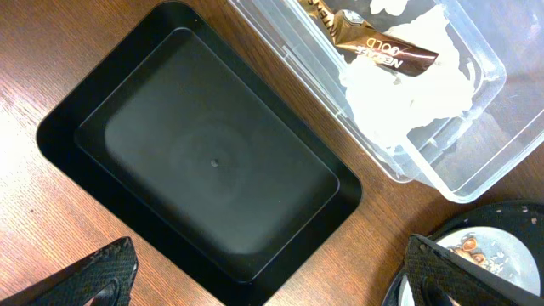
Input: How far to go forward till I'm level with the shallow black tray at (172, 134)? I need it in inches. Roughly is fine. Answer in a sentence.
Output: The gripper's remaining advance to be level with the shallow black tray at (172, 134) is 8 inches.
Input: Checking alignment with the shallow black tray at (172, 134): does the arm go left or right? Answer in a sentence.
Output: Horizontally, the shallow black tray at (172, 134) is offset from the gripper to the left.
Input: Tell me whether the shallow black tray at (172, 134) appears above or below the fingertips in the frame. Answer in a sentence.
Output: In the frame, the shallow black tray at (172, 134) is above the fingertips.
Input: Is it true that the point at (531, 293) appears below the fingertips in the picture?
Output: Yes.
